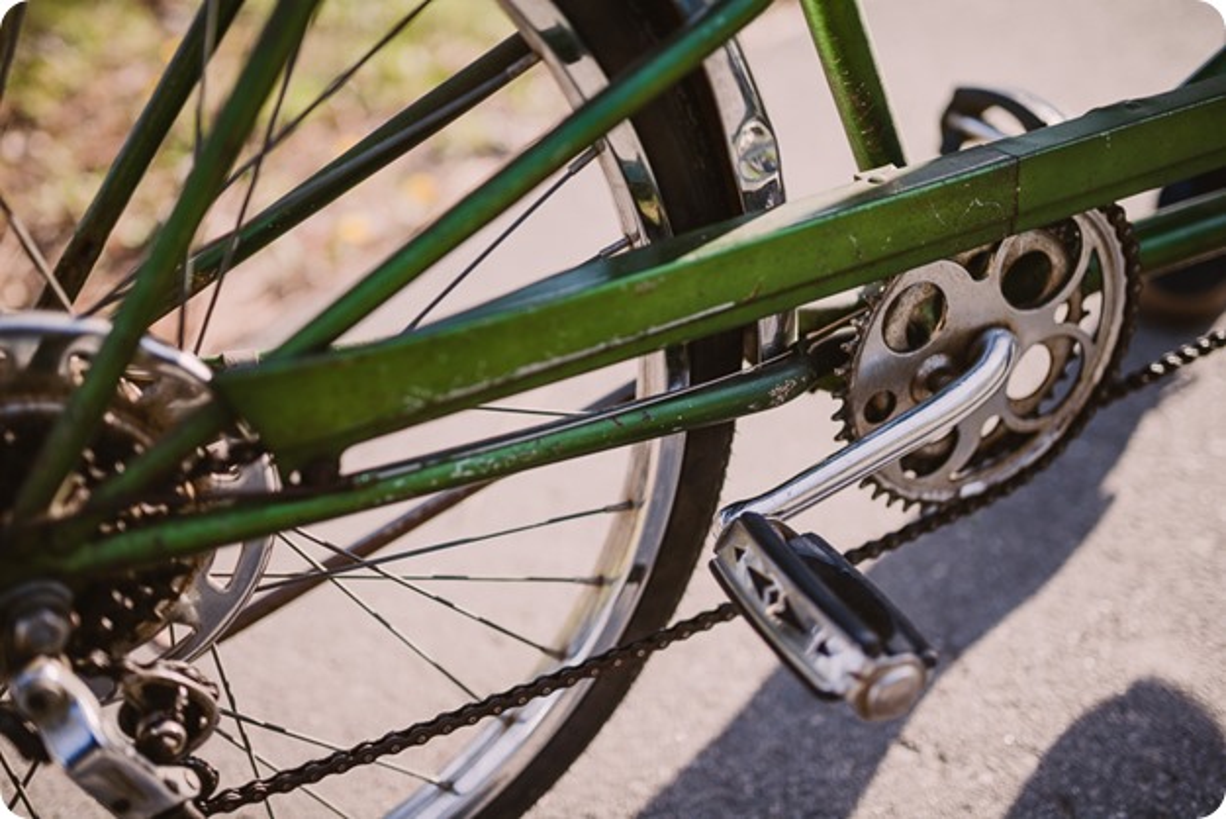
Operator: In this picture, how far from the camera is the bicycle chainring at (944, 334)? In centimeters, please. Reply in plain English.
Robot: In this image, the depth of the bicycle chainring at (944, 334) is roughly 88.3 centimeters.
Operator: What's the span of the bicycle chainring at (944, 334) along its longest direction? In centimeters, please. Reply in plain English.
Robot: The length of the bicycle chainring at (944, 334) is about 18.0 centimeters.
